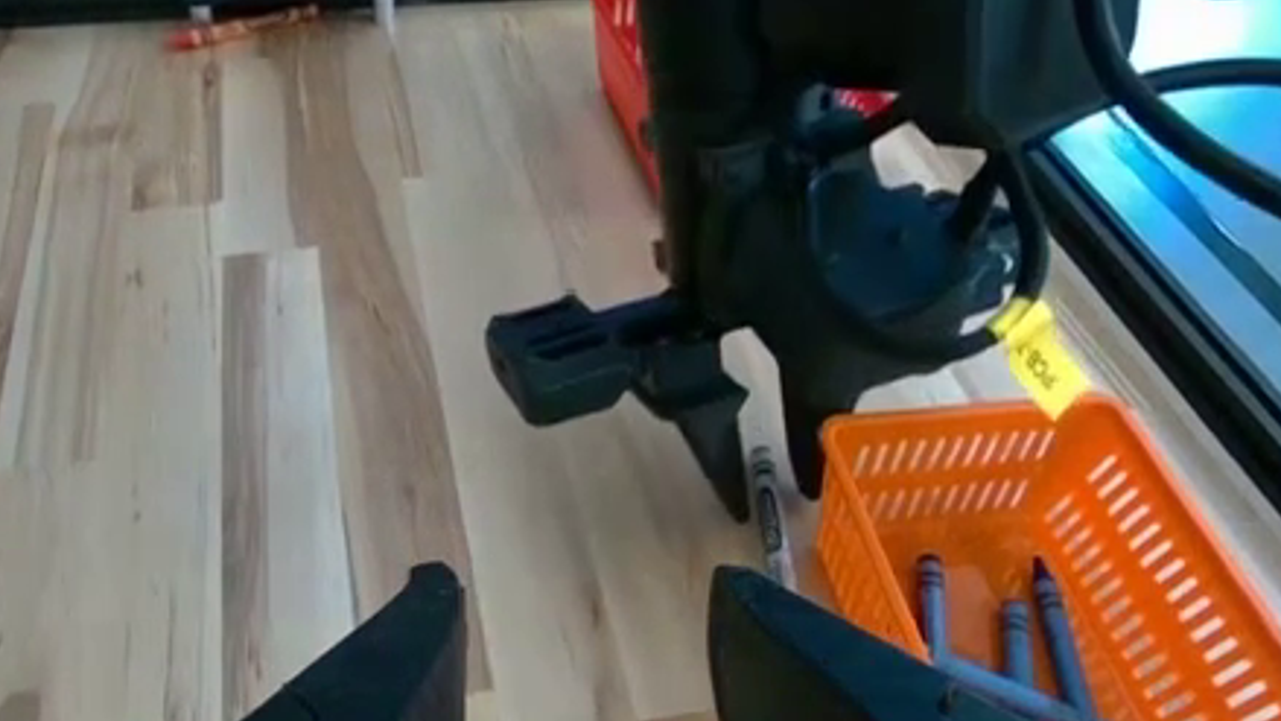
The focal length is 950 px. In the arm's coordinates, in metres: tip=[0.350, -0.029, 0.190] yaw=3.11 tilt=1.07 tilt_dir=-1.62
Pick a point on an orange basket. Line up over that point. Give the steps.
Orange basket: pixel (984, 486)
Going straight down, the gripper lands: below the image
Gap right in the image ~ 0.166 m
Gap up in the image ~ 0.155 m
Image right, in the arm's axes = (cos(yaw), sin(yaw)) = (cos(3.11), sin(3.11)) = (-1.000, 0.032)
Image up, in the arm's axes = (-sin(yaw), cos(yaw)) = (-0.032, -1.000)
Move = gap right * image right + gap up * image up = 0.166 * (-1.000, 0.032) + 0.155 * (-0.032, -1.000) = (-0.171, -0.150) m
Goal = tip + move = (0.350, -0.029) + (-0.171, -0.150) = (0.179, -0.179) m
Length of the move = sqrt((-0.171)**2 + (-0.150)**2) = 0.227 m
Lined up to begin with (within 0.02 m)? 0.227 >= 0.02, so no
